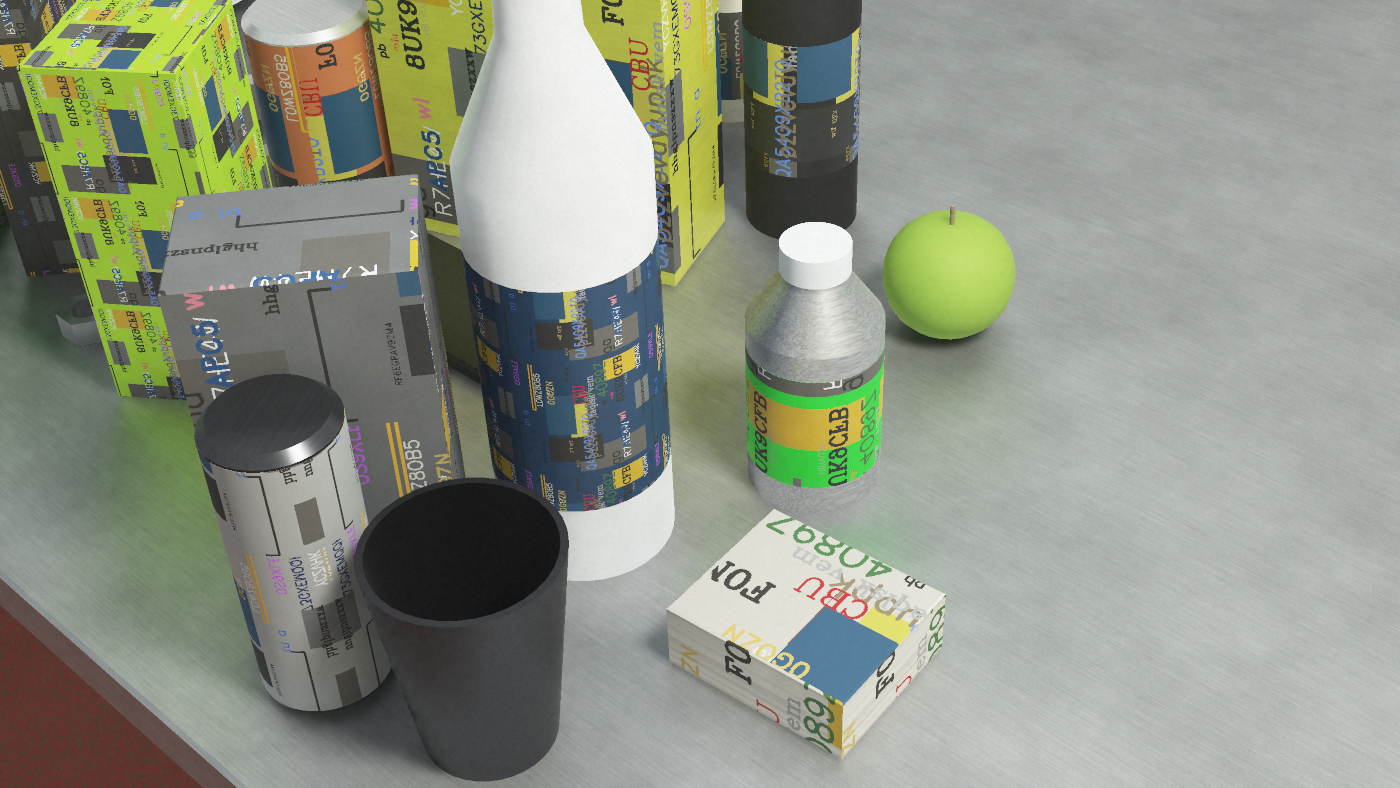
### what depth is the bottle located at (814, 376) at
29 in

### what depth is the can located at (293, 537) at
25 in

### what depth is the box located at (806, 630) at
27 in

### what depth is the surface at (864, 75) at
42 in

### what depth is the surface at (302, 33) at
35 in

